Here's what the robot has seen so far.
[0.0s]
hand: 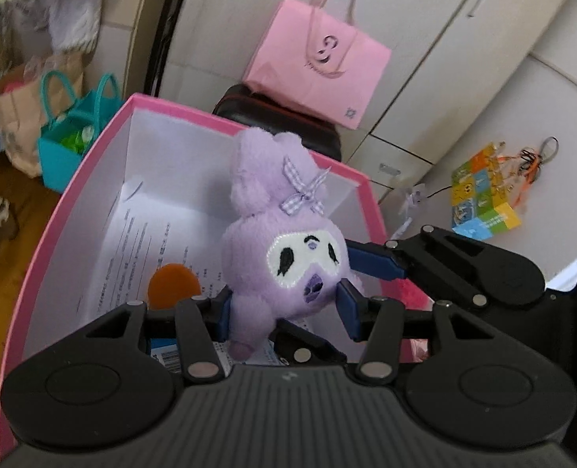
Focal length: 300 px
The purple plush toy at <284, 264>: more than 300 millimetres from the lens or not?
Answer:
nope
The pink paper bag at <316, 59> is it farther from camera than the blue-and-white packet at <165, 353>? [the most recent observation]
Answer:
yep
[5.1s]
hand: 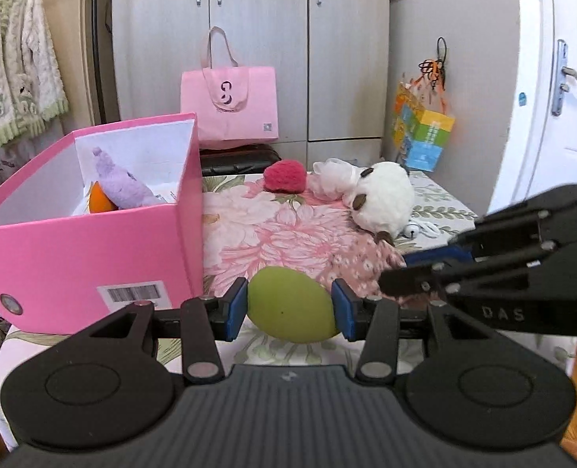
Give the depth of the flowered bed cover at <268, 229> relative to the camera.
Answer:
339 millimetres
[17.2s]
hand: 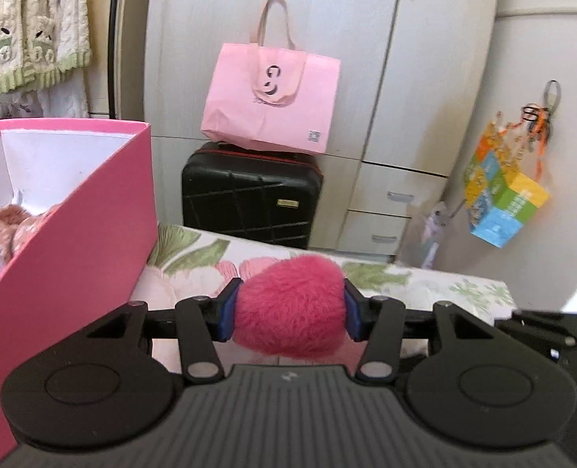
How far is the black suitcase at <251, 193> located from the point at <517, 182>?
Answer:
612 millimetres
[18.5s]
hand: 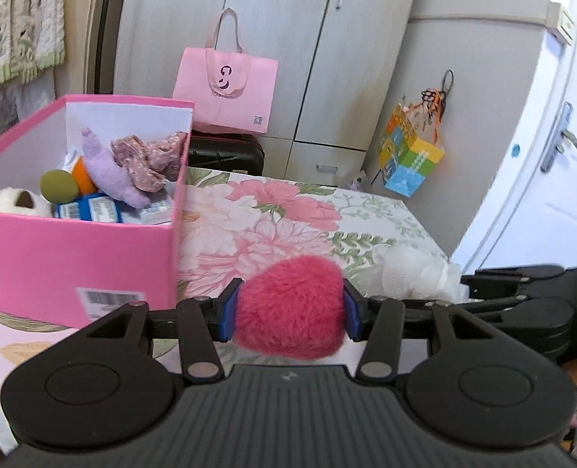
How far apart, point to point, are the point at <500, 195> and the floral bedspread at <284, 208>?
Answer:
612 millimetres
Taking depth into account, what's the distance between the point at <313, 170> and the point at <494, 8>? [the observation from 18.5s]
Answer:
967 millimetres
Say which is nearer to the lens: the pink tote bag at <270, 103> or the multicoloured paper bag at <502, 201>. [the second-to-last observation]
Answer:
the multicoloured paper bag
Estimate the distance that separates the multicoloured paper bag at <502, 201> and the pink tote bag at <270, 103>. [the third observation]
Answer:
588 millimetres
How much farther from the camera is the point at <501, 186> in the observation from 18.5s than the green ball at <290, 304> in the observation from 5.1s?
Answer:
470 millimetres
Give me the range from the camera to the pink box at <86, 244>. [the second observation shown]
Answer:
150 millimetres
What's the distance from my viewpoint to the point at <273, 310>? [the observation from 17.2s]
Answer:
128 millimetres
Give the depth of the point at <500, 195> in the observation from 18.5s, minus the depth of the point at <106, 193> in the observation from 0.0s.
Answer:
443 millimetres
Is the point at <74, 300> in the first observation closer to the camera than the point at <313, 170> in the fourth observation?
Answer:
yep
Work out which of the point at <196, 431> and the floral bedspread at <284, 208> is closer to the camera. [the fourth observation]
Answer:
the point at <196, 431>
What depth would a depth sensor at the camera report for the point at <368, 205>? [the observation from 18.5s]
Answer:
485 millimetres
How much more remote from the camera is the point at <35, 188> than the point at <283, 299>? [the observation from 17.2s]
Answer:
92 millimetres
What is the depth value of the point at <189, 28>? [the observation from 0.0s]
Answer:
632 millimetres
